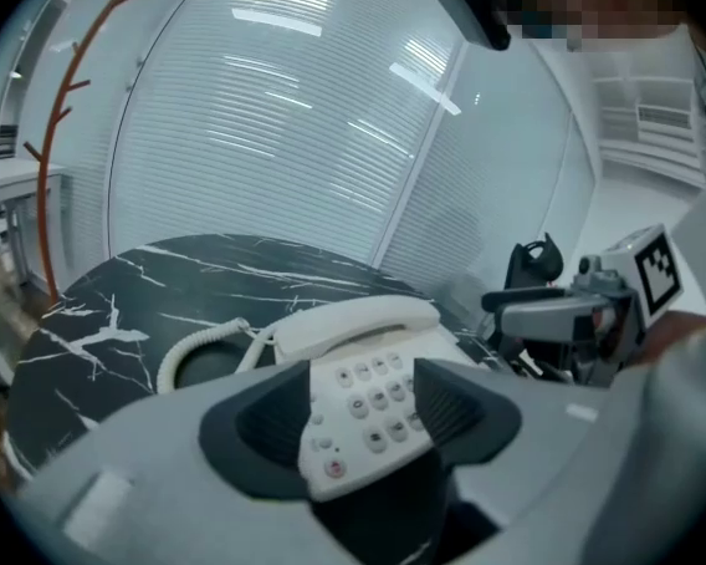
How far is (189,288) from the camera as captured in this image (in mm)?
241

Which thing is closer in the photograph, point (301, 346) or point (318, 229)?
point (301, 346)

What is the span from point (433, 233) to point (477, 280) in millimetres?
524

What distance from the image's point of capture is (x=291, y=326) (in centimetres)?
19.7

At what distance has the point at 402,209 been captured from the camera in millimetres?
675

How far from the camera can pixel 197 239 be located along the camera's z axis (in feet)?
1.24

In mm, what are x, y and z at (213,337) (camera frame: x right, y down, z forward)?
(-158, 65, 182)

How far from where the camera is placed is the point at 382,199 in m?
0.66

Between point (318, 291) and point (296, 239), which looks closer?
point (318, 291)

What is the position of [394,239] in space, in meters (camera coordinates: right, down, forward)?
(0.168, -0.172, 0.731)

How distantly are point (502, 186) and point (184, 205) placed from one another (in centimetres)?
144.6

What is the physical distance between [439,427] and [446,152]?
88.2cm

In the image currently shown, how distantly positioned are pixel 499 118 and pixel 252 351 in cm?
132.4

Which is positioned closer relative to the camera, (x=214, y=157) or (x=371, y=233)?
(x=214, y=157)

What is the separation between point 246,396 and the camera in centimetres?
5.1

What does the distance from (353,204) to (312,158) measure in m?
0.21

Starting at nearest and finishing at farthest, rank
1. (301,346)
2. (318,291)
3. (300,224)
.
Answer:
(301,346)
(318,291)
(300,224)

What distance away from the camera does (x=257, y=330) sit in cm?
23.7

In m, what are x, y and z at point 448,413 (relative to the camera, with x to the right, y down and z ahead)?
(0.039, 0.055, 0.065)

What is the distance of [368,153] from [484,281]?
1.03 m

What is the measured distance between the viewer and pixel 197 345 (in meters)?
0.17

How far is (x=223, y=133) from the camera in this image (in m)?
0.39

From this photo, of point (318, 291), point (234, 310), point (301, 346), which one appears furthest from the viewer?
point (318, 291)
